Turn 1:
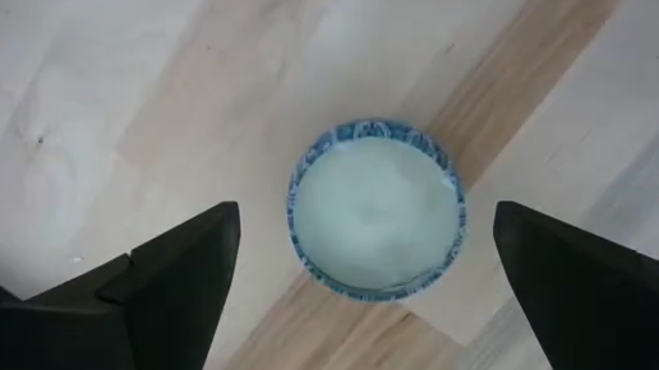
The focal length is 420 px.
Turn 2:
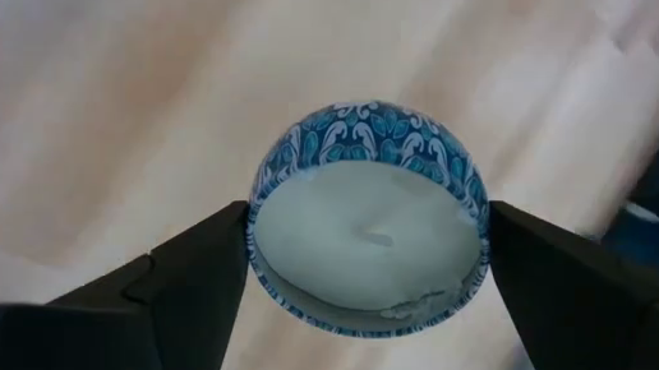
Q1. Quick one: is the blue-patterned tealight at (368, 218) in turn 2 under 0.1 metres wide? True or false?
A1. true

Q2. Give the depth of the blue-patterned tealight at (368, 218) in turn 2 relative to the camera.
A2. The blue-patterned tealight at (368, 218) in turn 2 has a depth from the camera of 0.097 metres.

